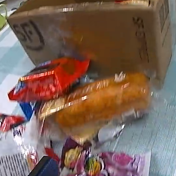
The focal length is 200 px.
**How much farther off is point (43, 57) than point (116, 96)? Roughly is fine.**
by 12 cm

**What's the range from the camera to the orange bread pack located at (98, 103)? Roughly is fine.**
18 cm, roughly.

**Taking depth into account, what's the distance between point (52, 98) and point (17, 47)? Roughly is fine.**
I get 29 cm.

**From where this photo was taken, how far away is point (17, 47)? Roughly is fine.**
I'd say 44 cm.

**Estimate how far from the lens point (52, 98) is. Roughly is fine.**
That's 21 cm.

